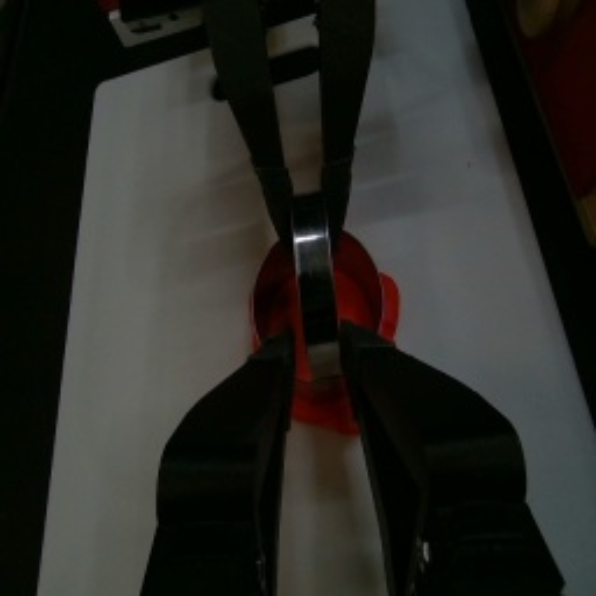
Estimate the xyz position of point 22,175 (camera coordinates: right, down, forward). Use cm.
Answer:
(-20.9, -6.9, 27.4)

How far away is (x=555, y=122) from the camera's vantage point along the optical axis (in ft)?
0.624

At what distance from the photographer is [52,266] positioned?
24.3cm

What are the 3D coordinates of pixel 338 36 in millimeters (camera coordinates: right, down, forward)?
(16, -74, 137)

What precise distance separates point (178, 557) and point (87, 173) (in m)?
0.256

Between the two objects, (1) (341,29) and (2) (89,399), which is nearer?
(1) (341,29)

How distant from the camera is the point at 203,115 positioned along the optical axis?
10.11 inches

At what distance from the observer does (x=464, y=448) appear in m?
0.071

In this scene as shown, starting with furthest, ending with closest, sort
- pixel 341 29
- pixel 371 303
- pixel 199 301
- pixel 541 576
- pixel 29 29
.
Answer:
pixel 29 29 → pixel 199 301 → pixel 371 303 → pixel 341 29 → pixel 541 576

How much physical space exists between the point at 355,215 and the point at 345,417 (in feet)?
0.292

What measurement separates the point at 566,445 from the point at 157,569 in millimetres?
175

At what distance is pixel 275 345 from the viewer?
12.2 centimetres

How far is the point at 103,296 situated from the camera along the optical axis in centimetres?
22.8

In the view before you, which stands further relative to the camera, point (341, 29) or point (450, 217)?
point (450, 217)

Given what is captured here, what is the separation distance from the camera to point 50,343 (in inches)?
8.88

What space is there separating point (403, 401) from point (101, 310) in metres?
0.203

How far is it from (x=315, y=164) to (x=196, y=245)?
8.4cm

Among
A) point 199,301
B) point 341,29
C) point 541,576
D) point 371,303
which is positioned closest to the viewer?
point 541,576

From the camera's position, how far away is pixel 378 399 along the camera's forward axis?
0.102 meters

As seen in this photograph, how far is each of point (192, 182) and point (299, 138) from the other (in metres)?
0.074

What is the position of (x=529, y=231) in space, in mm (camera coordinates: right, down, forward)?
(124, -26, 192)

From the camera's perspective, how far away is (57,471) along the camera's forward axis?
0.200 m

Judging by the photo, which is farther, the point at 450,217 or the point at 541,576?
the point at 450,217
